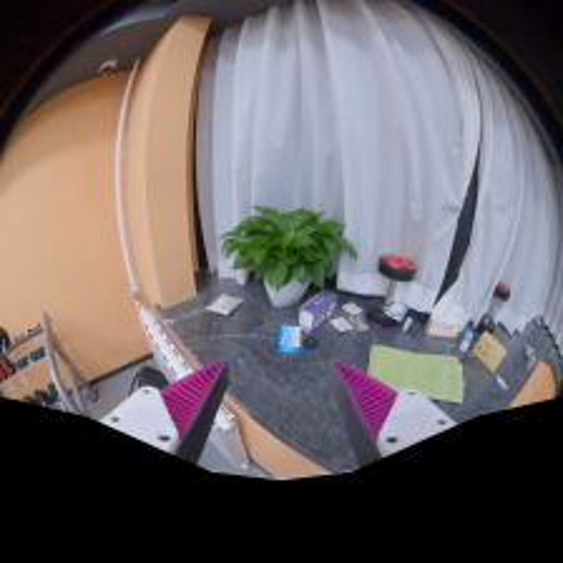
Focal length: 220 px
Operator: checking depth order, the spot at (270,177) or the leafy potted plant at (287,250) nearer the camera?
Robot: the leafy potted plant at (287,250)
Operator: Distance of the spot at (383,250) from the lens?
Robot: 0.823 m
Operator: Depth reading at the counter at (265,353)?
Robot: 0.696 m
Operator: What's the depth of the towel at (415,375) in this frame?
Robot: 0.553 m
